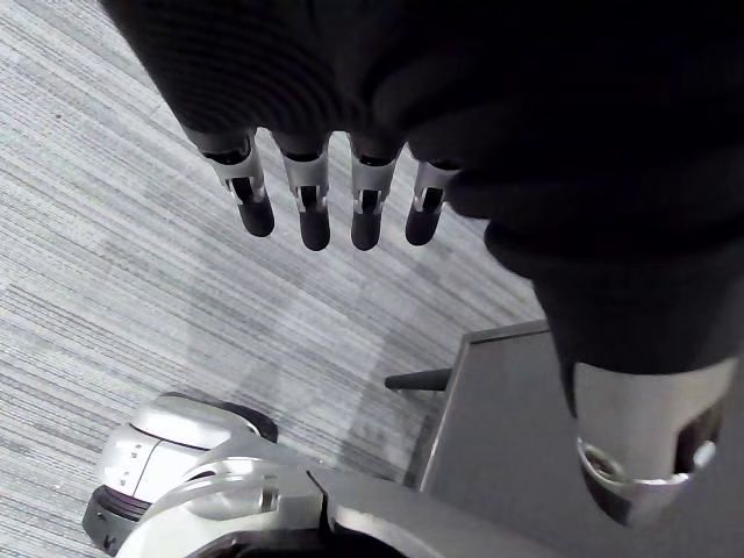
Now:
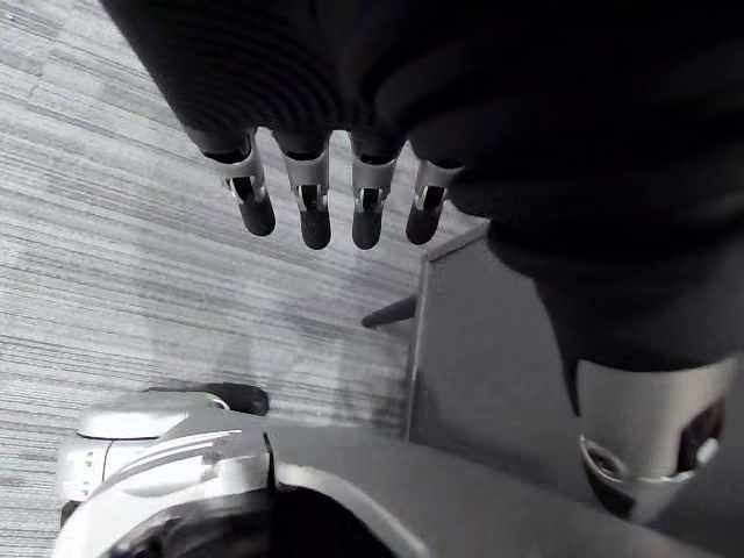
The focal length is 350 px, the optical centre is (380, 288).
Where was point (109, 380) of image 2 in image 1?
[140, 375]
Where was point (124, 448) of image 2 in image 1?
[169, 449]
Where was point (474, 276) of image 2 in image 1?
[517, 366]
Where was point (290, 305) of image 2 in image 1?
[321, 346]
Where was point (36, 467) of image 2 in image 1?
[45, 440]
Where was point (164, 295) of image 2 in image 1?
[213, 310]
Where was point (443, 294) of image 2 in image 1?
[479, 375]
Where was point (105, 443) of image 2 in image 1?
[153, 440]
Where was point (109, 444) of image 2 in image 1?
[157, 442]
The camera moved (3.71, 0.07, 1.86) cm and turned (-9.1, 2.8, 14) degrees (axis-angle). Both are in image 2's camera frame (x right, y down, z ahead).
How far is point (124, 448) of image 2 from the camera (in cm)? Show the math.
Match in image 1: (169, 449)
Lens distortion: small
Without the rotation = (169, 449) rotated by (9.1, -2.8, -14) degrees = (198, 435)
Disparity in x = 198 - 124 = 74 px
Pixels from centre = 198 - 380 = -182 px
Depth = (focal length * move right - pixels from centre * move ahead) / disparity = (350 * 3.71 - (-182) * 1.86) / 74 = (1298.5 - (-338.52)) / 74 = 1637.02 / 74 = 22.1 cm
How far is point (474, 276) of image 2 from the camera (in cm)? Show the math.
Match in image 1: (517, 366)
Lens distortion: small
Without the rotation = (517, 366) rotated by (9.1, -2.8, -14) degrees = (503, 277)
Disparity in x = 503 - 474 = 29 px
Pixels from centre = 503 - 380 = 123 px
Depth = (focal length * move right - pixels from centre * move ahead) / disparity = (350 * 3.71 - 123 * 1.86) / 29 = (1298.5 - 228.78) / 29 = 1069.72 / 29 = 36.9 cm
